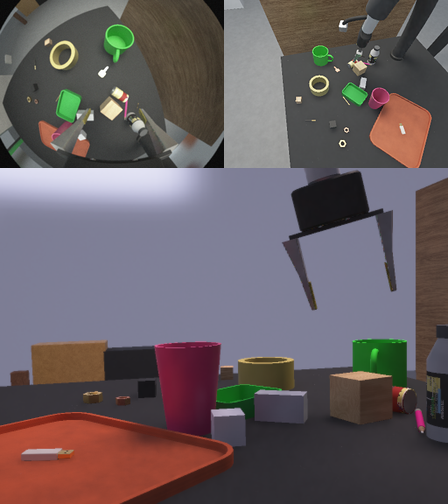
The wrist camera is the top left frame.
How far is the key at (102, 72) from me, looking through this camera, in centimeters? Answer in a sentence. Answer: Along the camera's viewing axis, the key at (102, 72) is 27.5 cm out.
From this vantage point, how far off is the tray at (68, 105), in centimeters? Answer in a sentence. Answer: The range from the camera to the tray at (68, 105) is 26.3 cm.
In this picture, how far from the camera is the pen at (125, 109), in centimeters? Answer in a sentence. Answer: The distance from the camera to the pen at (125, 109) is 30.0 cm.
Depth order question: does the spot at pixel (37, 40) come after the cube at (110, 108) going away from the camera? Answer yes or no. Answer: Yes.
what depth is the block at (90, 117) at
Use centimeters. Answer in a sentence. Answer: The camera sees the block at (90, 117) at a depth of 25.1 cm.
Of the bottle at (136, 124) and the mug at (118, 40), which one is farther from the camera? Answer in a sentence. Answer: Between the mug at (118, 40) and the bottle at (136, 124), the greater distance from the camera belongs to the mug.
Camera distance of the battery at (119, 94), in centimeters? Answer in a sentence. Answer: The distance from the camera to the battery at (119, 94) comes out to 26.3 cm.
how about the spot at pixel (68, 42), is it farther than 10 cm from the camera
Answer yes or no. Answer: Yes.
